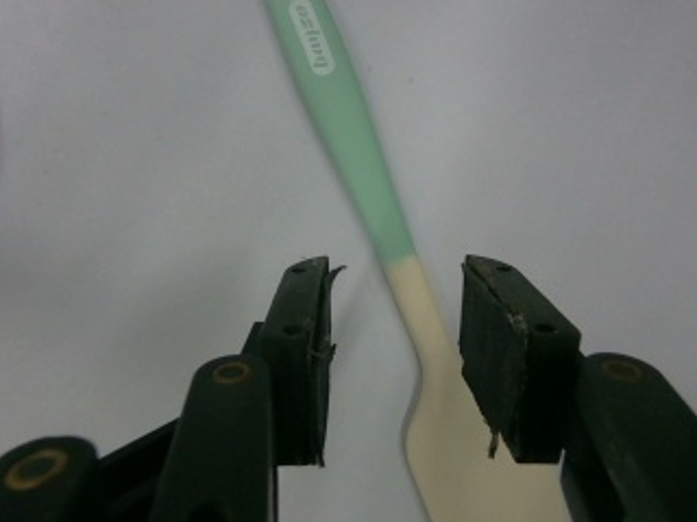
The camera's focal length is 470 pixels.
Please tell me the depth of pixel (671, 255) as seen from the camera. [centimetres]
15.3 centimetres.
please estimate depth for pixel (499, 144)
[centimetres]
15.1 centimetres.
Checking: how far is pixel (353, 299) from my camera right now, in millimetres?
148 millimetres.
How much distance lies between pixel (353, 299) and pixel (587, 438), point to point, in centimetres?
9.0 centimetres.
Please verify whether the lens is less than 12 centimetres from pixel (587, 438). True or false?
True.
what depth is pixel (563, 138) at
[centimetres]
15.2 centimetres.
